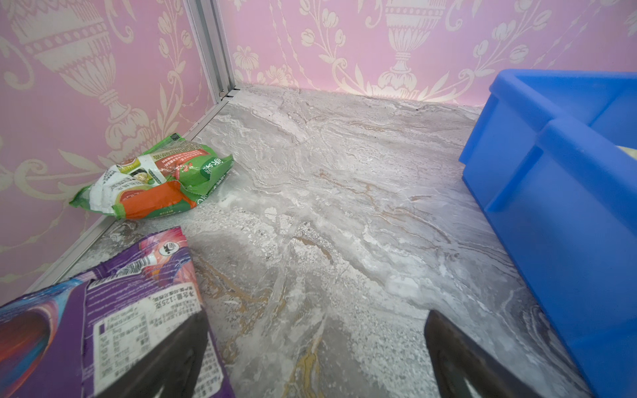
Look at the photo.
> Which is nearer the gripper: the bin at (558, 172), or the purple packet at (113, 310)?
[A] the purple packet [B] the bin
A
> How far should the end effector advance along its axis to be level with the green snack bag at (155, 179)?
[A] 129 millimetres [B] 77 millimetres
A
> What's the end-effector-frame vertical offset between the gripper's line and the green snack bag at (155, 179), in millimeters? No need to be exact.
8 millimetres up
> How big is the sideways gap from the hand to the green snack bag at (155, 179), and which way?
[A] 145 millimetres right [B] 145 millimetres left
B
